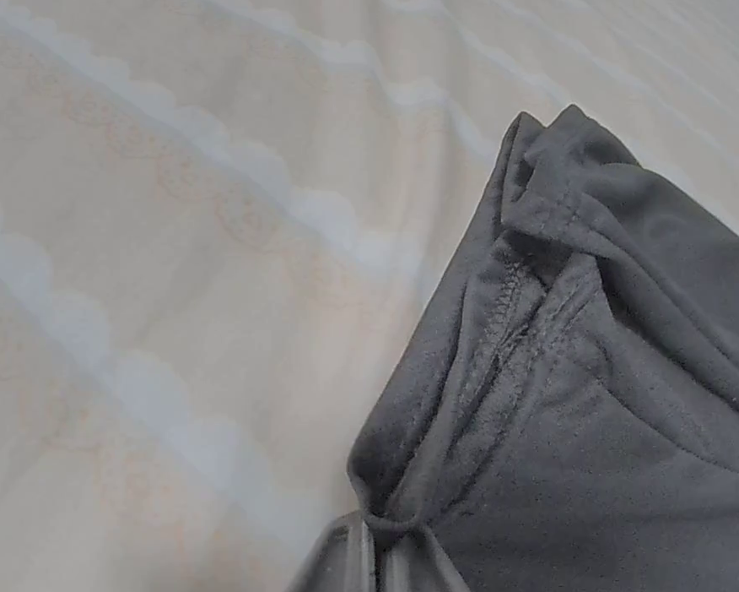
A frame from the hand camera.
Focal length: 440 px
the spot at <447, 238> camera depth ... 0.15 m
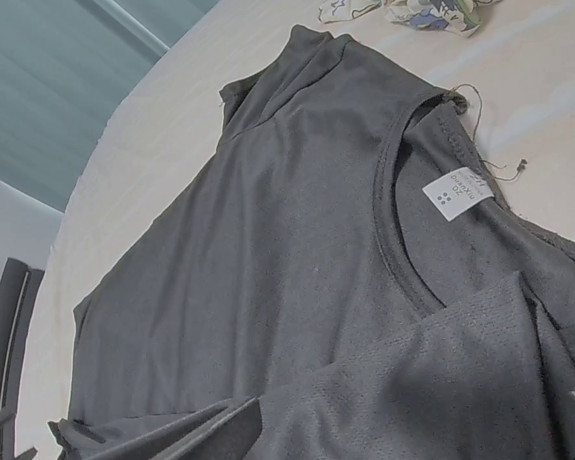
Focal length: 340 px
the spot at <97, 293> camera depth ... 0.48 m
